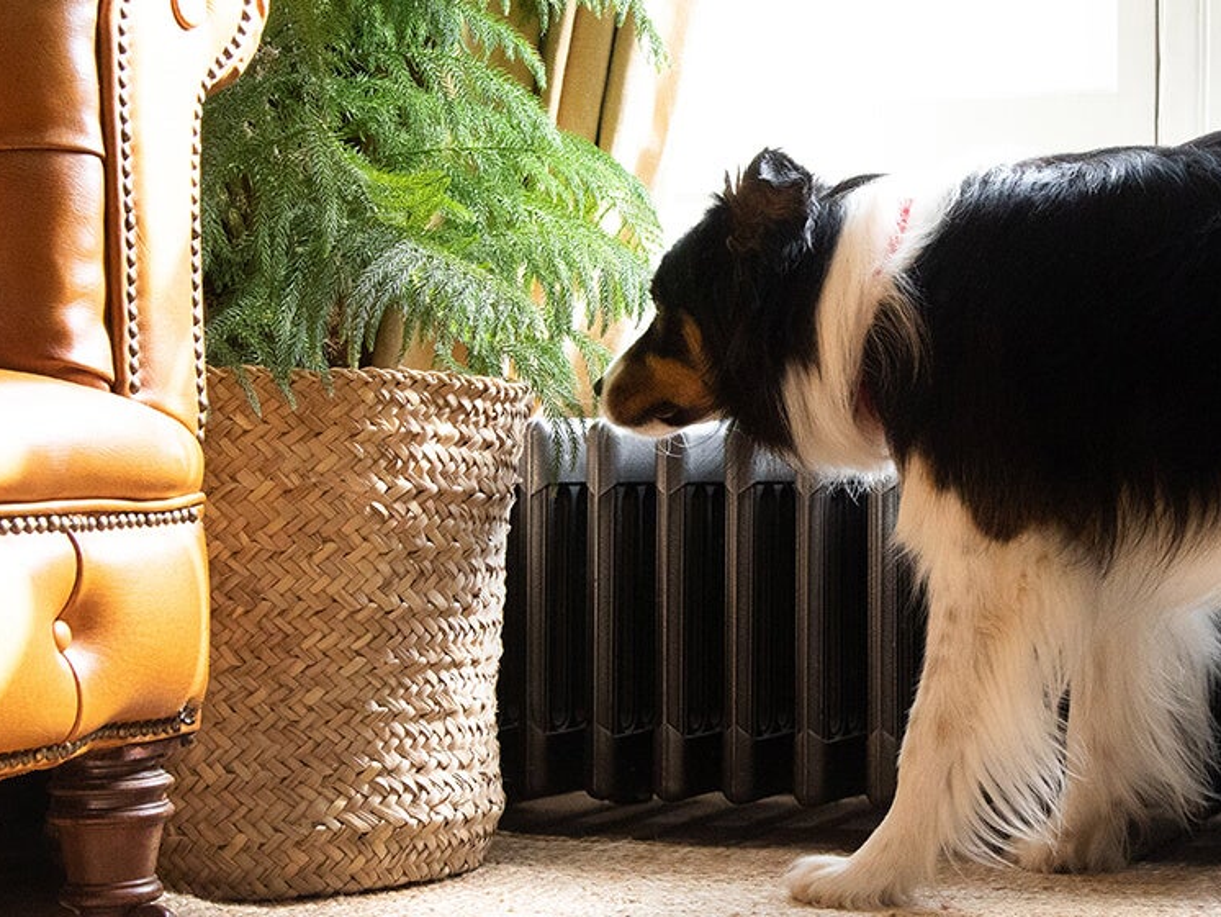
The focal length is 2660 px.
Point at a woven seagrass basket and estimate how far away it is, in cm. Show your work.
Pixel: (346, 632)
Edge pixels: (308, 891), (388, 374)
Span in pixels = sqrt((388 - 308)^2 + (891 - 374)^2) = 523 px
Real span: about 34.0 cm
Depth = focal length * real span / span in pixels = 2660 * 34.0 / 523 = 172.9 cm
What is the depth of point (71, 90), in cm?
141.0
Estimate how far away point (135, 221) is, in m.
1.447
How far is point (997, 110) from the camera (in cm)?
235.1
